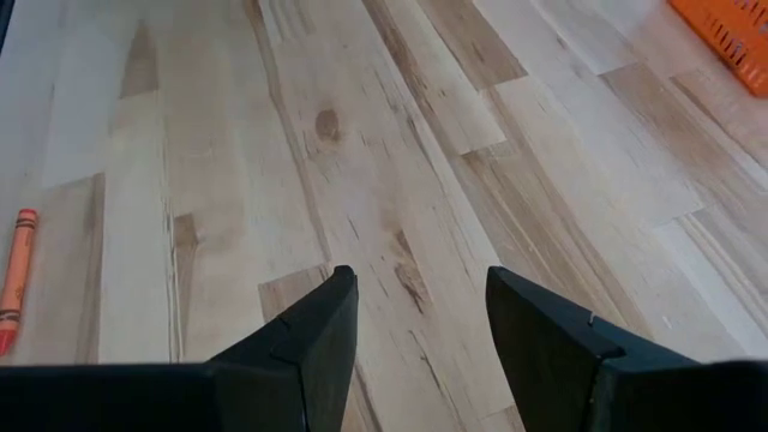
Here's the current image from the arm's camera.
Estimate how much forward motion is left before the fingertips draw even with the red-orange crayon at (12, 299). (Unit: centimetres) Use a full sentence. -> The remaining forward travel before the fingers are even with the red-orange crayon at (12, 299) is 9.0 cm.
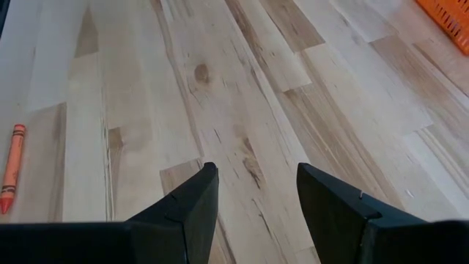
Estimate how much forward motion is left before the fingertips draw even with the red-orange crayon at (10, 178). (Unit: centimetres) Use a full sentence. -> The remaining forward travel before the fingers are even with the red-orange crayon at (10, 178) is 9.3 cm.
